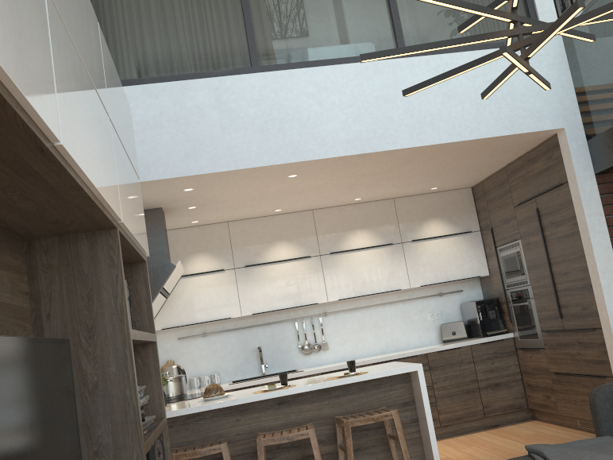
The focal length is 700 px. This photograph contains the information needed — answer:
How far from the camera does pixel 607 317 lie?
5.16 meters

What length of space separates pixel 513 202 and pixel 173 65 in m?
3.32

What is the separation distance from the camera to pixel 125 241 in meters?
2.85

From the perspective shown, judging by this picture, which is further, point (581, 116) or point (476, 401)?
point (476, 401)

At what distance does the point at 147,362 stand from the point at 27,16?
2.30 meters

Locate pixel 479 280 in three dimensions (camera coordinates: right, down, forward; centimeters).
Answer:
(188, 55, 756)

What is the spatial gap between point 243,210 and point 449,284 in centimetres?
245

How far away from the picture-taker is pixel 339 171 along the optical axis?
558 cm

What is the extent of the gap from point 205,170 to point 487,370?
3570 mm

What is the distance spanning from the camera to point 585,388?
565cm

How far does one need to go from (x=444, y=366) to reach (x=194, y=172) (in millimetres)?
3277

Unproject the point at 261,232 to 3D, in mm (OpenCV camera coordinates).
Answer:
(-445, 22, 7048)

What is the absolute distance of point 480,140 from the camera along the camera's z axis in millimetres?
5309

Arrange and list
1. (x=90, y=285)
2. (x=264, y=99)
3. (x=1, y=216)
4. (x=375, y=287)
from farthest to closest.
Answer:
(x=375, y=287) > (x=264, y=99) > (x=90, y=285) > (x=1, y=216)

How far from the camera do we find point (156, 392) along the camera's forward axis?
3416 millimetres

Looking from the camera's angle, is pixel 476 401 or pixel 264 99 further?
pixel 476 401

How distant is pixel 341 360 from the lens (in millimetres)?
7257

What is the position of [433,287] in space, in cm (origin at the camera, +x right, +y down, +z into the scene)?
(135, 62, 749)

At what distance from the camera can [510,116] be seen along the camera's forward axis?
531 cm

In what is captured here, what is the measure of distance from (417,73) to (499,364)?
10.3ft

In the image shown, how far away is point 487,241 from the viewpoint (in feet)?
23.6

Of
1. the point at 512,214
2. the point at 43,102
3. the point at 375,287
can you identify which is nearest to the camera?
the point at 43,102

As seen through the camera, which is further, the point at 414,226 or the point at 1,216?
the point at 414,226
